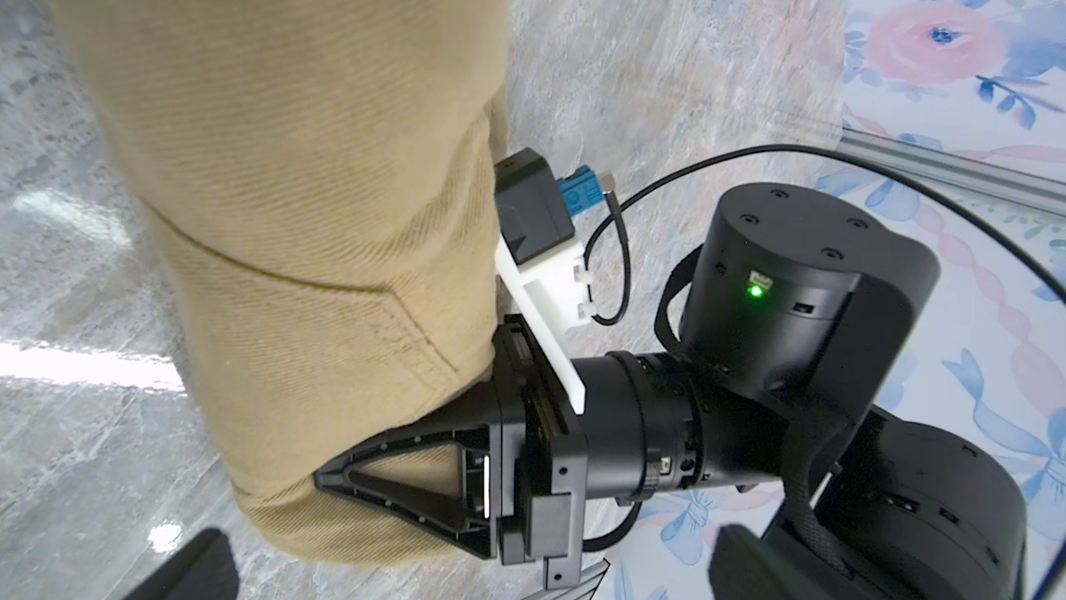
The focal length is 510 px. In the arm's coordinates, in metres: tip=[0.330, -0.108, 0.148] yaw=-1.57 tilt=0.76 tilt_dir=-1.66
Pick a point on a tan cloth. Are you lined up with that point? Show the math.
Tan cloth: at (280, 4)
Spot straight below the gripper: (301, 359)
Error right in the image ~ -0.002 m
Error up in the image ~ 0.083 m
Image right, in the arm's axes = (cos(yaw), sin(yaw)) = (cos(-1.57), sin(-1.57)) = (0.001, -1.000)
Image up, in the arm's axes = (-sin(yaw), cos(yaw)) = (1.000, 0.001)
Move = error right * image right + error up * image up = -0.002 * (0.001, -1.000) + 0.083 * (1.000, 0.001) = (0.083, 0.002) m
Goal = tip + move = (0.330, -0.108) + (0.083, 0.002) = (0.413, -0.106) m
Length of the move = sqrt(0.083**2 + 0.002**2) = 0.083 m
Lined up (within 0.02 m)? 0.083 >= 0.02, so no
